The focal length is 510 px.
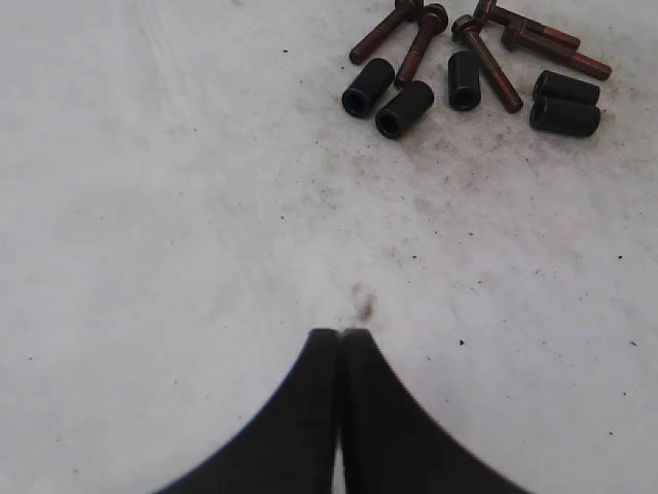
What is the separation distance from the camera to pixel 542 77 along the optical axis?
0.308 m

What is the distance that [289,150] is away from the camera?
0.255 meters

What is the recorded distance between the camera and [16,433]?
0.539 ft

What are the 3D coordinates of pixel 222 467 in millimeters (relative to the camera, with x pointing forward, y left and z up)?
(65, 14, -31)

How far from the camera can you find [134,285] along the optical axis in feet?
0.656

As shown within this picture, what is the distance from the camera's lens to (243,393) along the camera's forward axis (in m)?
0.183

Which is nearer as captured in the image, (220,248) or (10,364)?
(10,364)

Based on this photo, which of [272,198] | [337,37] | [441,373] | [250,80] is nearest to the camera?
[441,373]

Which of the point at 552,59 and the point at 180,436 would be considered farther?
the point at 552,59

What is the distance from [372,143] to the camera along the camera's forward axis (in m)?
0.268

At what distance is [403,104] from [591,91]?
0.398 ft

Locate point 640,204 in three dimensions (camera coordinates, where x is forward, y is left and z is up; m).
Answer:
(0.274, -0.166, 0.011)

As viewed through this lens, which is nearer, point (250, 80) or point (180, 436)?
point (180, 436)

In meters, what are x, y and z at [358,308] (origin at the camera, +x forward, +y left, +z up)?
(0.210, -0.012, -0.035)

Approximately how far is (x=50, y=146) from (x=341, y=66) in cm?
16.1

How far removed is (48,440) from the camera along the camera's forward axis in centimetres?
16.5

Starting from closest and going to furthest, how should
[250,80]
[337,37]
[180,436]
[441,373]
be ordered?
[180,436], [441,373], [250,80], [337,37]

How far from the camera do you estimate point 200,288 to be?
20.4 centimetres

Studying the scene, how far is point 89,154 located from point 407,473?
21.6 cm

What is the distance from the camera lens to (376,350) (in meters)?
0.104

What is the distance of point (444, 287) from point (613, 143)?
159 mm

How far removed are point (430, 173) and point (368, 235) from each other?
5.5 centimetres

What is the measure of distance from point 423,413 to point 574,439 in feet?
0.475
